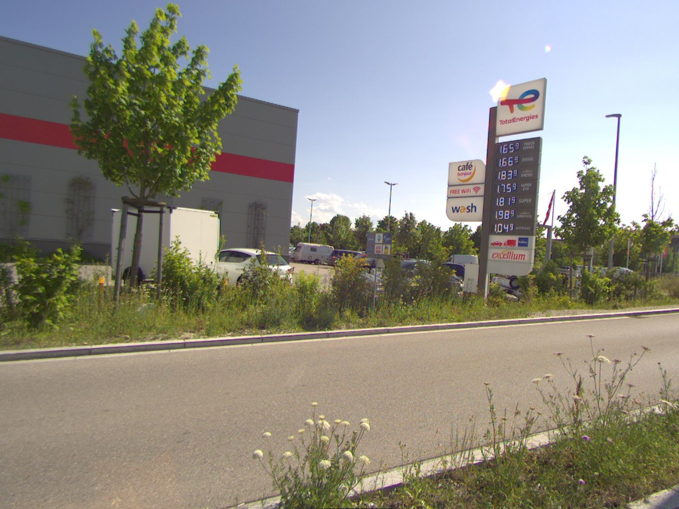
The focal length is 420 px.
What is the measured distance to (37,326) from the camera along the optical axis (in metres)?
6.26

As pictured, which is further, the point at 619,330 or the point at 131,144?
the point at 619,330

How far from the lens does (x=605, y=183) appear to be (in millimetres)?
15644

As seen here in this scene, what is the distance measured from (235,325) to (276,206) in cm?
1762

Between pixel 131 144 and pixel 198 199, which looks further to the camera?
pixel 198 199

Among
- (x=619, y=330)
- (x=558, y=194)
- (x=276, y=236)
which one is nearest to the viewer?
(x=619, y=330)

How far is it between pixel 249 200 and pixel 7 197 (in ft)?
34.1

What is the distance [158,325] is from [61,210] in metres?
16.6

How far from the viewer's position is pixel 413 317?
316 inches

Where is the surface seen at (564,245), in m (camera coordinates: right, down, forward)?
(9.04, -0.34, 16.39)

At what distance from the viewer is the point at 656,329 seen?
26.7 feet

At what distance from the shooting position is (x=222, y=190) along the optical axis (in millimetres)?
22662

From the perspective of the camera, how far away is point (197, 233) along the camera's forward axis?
1205cm

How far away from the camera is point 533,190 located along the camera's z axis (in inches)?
447

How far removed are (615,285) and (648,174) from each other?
5.65m

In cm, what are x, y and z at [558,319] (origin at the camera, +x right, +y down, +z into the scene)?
(482, 138, 895)

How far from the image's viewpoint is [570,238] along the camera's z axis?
1578 centimetres

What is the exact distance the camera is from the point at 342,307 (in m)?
8.24

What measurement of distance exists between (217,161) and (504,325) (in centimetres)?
1852

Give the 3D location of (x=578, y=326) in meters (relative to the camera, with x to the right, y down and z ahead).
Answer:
(4.78, 1.39, 8.13)

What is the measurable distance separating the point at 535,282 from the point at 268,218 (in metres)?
14.8

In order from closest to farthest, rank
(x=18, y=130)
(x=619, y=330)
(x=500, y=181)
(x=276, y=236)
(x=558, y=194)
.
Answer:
(x=619, y=330)
(x=500, y=181)
(x=558, y=194)
(x=18, y=130)
(x=276, y=236)

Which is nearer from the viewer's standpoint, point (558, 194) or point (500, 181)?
point (500, 181)
